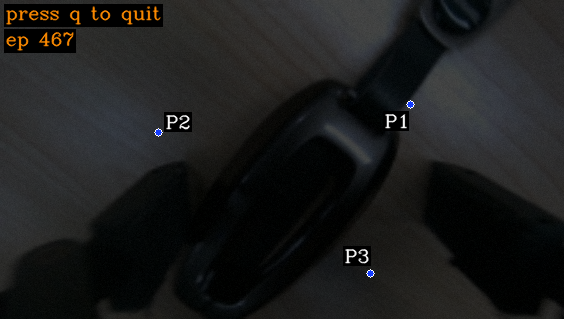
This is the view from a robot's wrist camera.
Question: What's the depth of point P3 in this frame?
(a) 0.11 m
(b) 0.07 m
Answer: (a) 0.11 m

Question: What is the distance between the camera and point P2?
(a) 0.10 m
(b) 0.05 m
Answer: (a) 0.10 m

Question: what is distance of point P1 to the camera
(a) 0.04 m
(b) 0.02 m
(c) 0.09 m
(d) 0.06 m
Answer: (c) 0.09 m

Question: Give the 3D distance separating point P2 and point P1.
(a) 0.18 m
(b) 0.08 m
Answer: (b) 0.08 m

